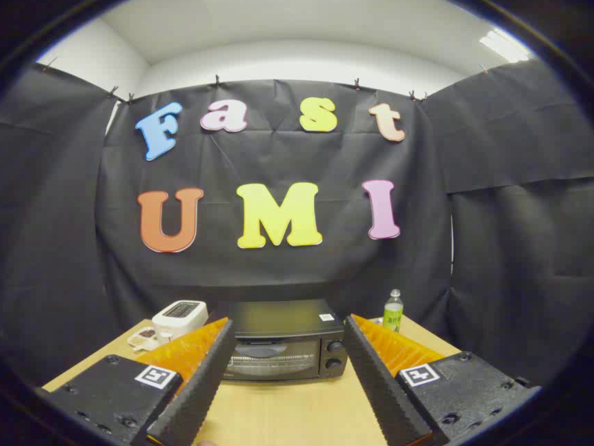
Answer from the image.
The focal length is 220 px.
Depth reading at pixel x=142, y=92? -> 913 mm
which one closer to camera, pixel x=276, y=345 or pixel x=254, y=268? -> Pixel x=276, y=345
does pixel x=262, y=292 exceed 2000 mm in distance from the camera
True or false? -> False
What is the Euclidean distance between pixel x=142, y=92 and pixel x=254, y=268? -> 1466 mm
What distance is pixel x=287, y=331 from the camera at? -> 425 mm
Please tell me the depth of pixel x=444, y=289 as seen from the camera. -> 929 mm
